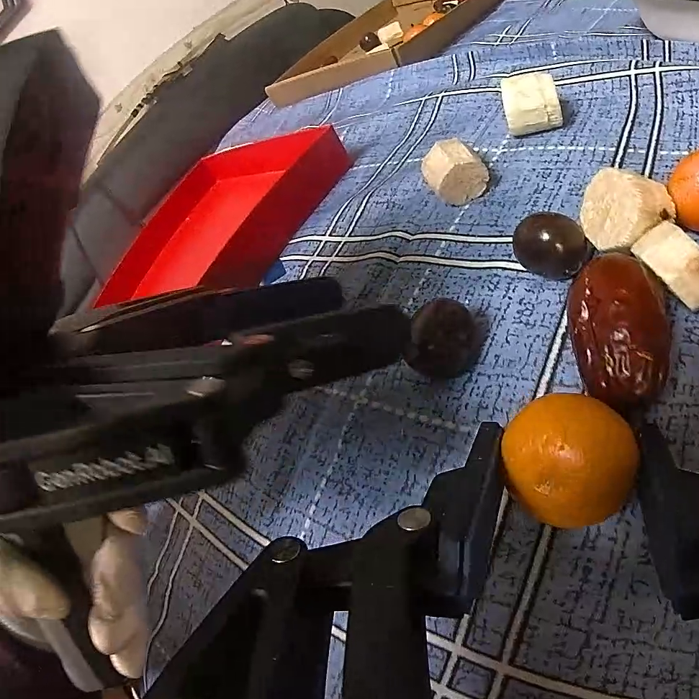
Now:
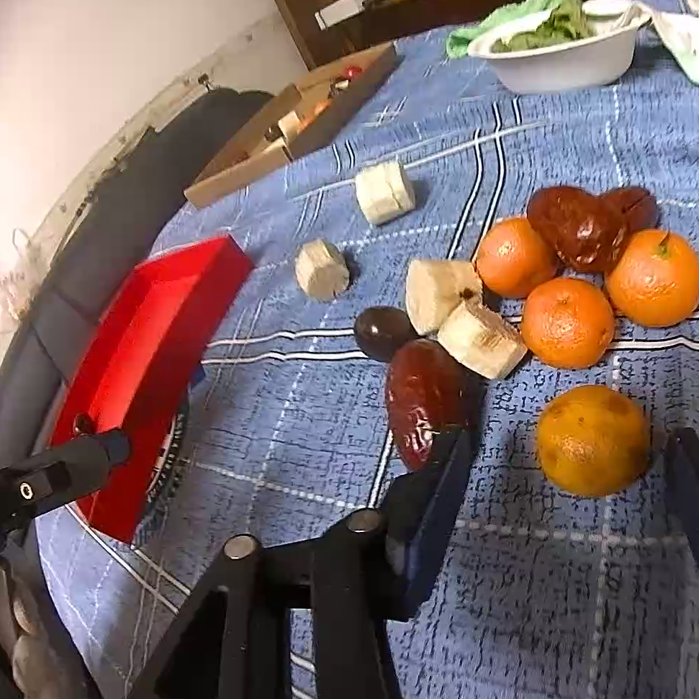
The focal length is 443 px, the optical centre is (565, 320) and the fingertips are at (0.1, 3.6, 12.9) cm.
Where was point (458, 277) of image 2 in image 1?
[658, 196]
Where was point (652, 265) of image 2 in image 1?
out of view
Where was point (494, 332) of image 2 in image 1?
out of view
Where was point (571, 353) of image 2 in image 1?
out of view
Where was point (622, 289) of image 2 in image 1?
out of view
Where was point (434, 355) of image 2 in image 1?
[639, 272]
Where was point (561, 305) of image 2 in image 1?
out of view
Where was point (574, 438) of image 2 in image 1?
out of view
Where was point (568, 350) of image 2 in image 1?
out of view
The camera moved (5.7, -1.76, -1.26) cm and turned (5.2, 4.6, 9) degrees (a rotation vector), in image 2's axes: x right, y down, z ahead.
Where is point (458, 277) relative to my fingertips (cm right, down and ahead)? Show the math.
Same point in image 1: (658, 196)
Lens distortion: small
Without the rotation = (658, 196) rotated by (-5.2, -4.6, -9) degrees = (603, 230)
Parallax in x = 603 - 458 = 145 px
Pixels from centre = 603 - 565 = 38 px
Depth = (focal length * move right - pixels from centre * move ahead) / parallax = (443 * 5.7 - 38 * (-1.26)) / 145 = (2525.1 - (-47.88)) / 145 = 2572.98 / 145 = 17.7 cm
Right of the camera = (x - centre x) * depth / focal length = (458 - 565) * 17.7 / 443 = -4.3 cm
Down from the camera = (y - centre y) * depth / focal length = (277 - 320) * 17.7 / 443 = -1.7 cm
Offset = (right, down, depth) - fingertips = (-4.3, -1.7, 17.7) - (0.1, 3.6, 12.9) = (-4.4, -5.3, 4.8) cm
Would the fingertips close on that exact spot? no
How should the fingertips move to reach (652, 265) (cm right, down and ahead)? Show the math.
Same point in image 1: out of view, so can't triangulate
Depth ~ 15.0 cm
Right of the camera = (x - centre x) * depth / focal length = (652 - 565) * 15.0 / 443 = 2.9 cm
Down from the camera = (y - centre y) * depth / focal length = (265 - 320) * 15.0 / 443 = -1.9 cm
Offset = (right, down, depth) - fingertips = (2.9, -1.9, 15.0) - (0.1, 3.6, 12.9) = (2.8, -5.5, 2.1) cm
Would the fingertips close on that exact spot? no
